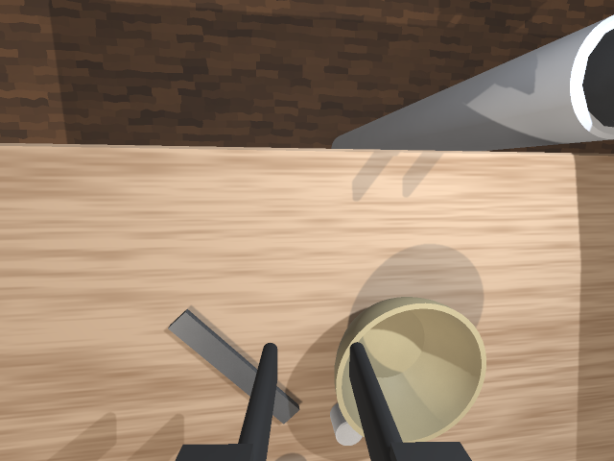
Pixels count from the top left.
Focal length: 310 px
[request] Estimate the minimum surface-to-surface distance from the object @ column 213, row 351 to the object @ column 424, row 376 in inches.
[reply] 2 inches
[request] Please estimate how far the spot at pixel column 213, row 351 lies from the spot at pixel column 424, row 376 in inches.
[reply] 7 inches
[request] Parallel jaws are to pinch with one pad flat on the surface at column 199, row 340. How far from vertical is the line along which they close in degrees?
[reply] 0°
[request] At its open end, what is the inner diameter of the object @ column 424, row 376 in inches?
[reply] 4 inches
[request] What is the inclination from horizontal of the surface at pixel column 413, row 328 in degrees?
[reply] 0°
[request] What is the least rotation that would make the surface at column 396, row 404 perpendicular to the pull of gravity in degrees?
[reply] 64°
